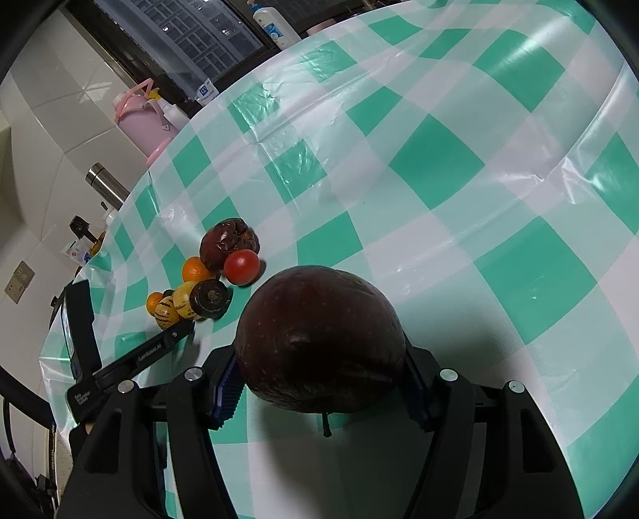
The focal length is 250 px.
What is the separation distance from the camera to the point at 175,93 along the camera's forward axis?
2.325 feet

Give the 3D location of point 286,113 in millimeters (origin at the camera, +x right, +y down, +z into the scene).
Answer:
(-41, -178, 250)

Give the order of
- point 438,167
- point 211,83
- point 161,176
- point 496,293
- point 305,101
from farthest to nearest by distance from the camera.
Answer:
point 211,83 > point 161,176 > point 305,101 > point 438,167 > point 496,293

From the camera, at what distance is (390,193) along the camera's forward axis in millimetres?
187

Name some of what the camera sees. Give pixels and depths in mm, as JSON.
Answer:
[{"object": "large dark red fruit", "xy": [320, 339], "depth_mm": 71}]

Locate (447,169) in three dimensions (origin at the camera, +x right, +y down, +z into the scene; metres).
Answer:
(0.092, -0.069, 0.153)

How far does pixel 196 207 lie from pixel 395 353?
30.6 cm

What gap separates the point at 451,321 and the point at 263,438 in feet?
0.43

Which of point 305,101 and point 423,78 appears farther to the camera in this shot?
point 305,101

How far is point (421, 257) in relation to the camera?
14.2 cm

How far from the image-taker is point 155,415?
57 millimetres

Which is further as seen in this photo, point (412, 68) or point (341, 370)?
point (412, 68)

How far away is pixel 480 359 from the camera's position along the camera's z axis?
89mm

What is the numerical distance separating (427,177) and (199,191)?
273mm

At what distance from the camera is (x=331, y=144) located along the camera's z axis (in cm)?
24.1

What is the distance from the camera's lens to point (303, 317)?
0.245ft

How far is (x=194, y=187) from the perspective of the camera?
288mm

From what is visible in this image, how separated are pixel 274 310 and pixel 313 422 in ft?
0.27
